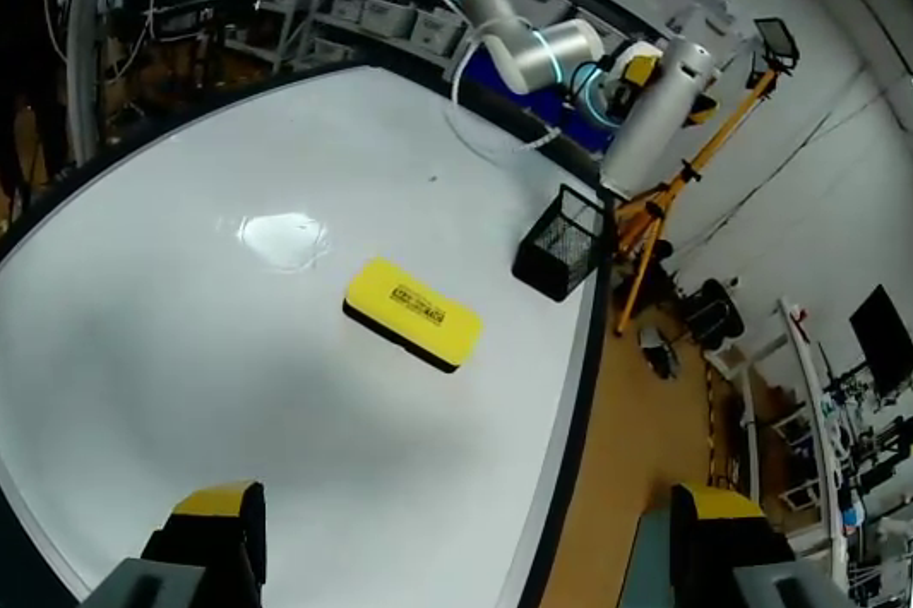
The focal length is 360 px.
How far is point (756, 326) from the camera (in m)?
2.40
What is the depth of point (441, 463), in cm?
25.1
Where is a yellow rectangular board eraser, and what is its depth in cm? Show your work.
Pixel: (434, 326)
Edges: (353, 280), (471, 349)
Span in pixels = √((471 - 353)² + (349 - 280)²) = 137 px
Physical span ≈ 10.9 cm
Depth = focal length × physical span / span in pixels = 360 × 10.9 / 137 = 28.6 cm
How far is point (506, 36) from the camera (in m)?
0.37
